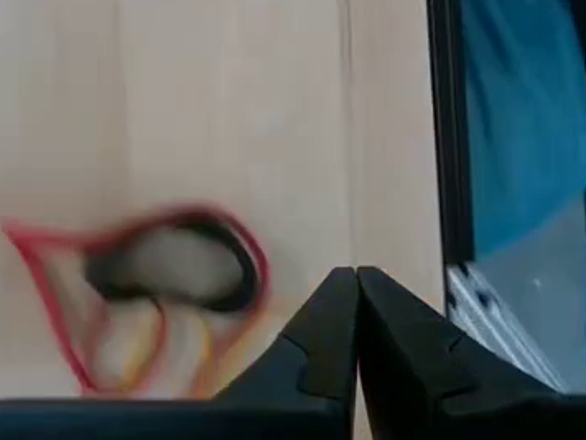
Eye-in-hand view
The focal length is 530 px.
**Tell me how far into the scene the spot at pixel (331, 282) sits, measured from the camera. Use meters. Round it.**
0.10 m

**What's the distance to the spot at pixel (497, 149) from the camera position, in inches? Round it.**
17 in

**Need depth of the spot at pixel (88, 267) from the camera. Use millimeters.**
173 mm

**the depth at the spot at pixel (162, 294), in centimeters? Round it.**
18 cm

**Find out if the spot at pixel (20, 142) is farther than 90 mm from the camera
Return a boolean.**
true

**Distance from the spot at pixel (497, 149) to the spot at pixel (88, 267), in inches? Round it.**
14 in

